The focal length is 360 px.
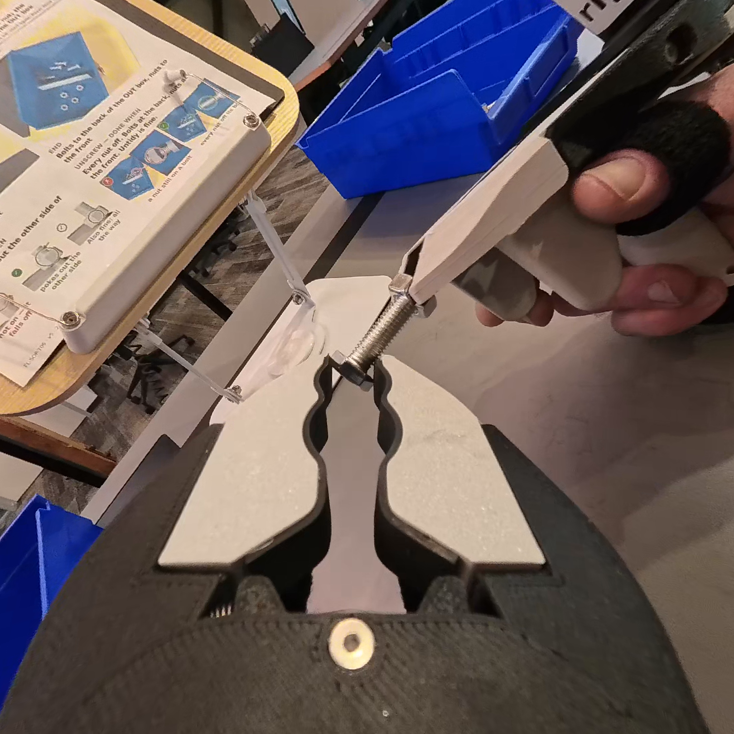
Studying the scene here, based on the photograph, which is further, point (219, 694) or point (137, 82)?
point (137, 82)

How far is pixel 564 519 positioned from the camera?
69 mm

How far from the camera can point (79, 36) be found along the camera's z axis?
30.6 cm

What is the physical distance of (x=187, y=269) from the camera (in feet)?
13.95

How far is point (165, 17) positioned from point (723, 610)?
20.63 inches

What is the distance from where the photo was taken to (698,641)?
130 millimetres

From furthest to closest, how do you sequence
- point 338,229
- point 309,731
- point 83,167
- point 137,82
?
point 338,229 → point 137,82 → point 83,167 → point 309,731

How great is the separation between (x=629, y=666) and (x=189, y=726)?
0.06 meters

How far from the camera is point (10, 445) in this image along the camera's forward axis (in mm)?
1426

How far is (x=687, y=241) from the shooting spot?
15.2cm

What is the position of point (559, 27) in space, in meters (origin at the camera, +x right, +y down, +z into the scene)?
(0.186, -0.326, 0.385)

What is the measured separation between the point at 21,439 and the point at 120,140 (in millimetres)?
2545

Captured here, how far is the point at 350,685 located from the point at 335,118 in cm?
65.9

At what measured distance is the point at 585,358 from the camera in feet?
0.72

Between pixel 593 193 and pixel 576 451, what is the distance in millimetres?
130

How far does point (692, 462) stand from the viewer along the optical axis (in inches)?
6.43

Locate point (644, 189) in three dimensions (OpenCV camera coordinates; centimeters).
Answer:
(7.9, -5.0, 11.0)

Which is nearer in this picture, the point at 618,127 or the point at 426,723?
the point at 426,723

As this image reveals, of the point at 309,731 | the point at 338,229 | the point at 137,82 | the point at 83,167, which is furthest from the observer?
the point at 338,229

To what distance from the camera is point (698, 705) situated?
0.397ft

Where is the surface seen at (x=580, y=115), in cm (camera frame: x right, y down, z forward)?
(5.8, -6.8, 10.8)

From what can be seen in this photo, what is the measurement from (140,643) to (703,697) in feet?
0.59
